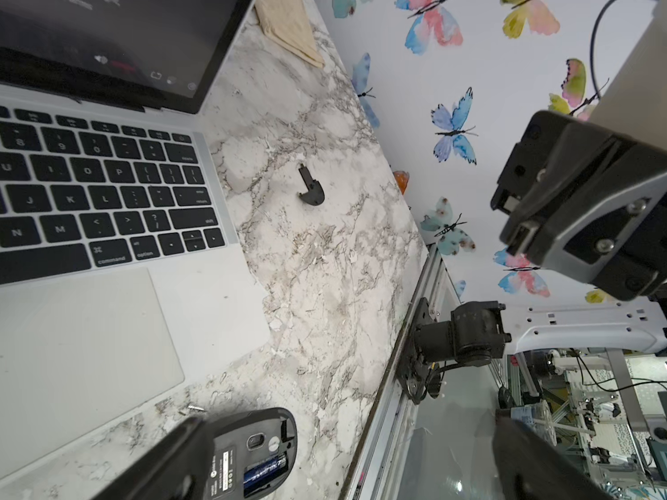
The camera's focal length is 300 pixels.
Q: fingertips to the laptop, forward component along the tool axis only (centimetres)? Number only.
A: 10.3
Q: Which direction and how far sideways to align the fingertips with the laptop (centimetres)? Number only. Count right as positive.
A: -17.0
